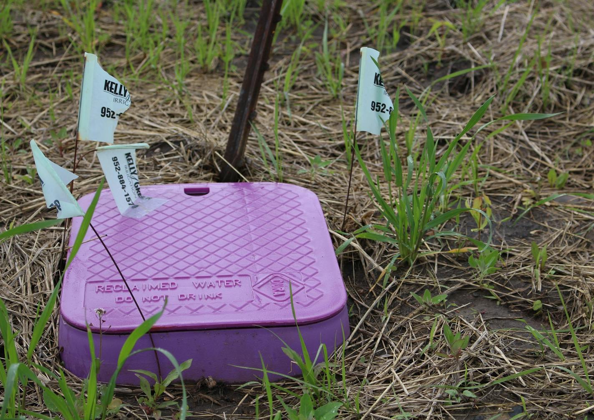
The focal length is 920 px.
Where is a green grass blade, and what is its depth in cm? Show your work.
Pixel: (57, 288)
Edges: (26, 358), (103, 178)
Size in the image = √((103 − 26)² + (358 − 178)²) = 196 px
Real size ≈ 20.0 cm
Distance = focal length × real size / size in the image = 920 × 20.0 / 196 = 93.9 cm
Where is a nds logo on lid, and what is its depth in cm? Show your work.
Pixel: (281, 287)
Edges: (256, 284), (305, 289)
Size in the image = √((305 − 256)² + (289 − 284)²) = 49 px
Real size ≈ 5.8 cm
Distance = focal length × real size / size in the image = 920 × 5.8 / 49 = 108.9 cm
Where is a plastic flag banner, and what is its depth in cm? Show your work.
Pixel: (99, 102)
Edges: (96, 56), (99, 140)
Size in the image = √((99 − 96)² + (140 − 56)²) = 84 px
Real size ≈ 9.9 cm
Distance = focal length × real size / size in the image = 920 × 9.9 / 84 = 108.4 cm
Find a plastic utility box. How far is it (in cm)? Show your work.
Pixel: (206, 280)
Edges: (61, 299), (337, 266)
Size in the image = √((337 − 61)² + (299 − 266)²) = 278 px
Real size ≈ 32.8 cm
Distance = focal length × real size / size in the image = 920 × 32.8 / 278 = 108.5 cm
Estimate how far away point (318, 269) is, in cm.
112.1
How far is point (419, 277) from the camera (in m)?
1.193
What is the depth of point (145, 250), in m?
1.132
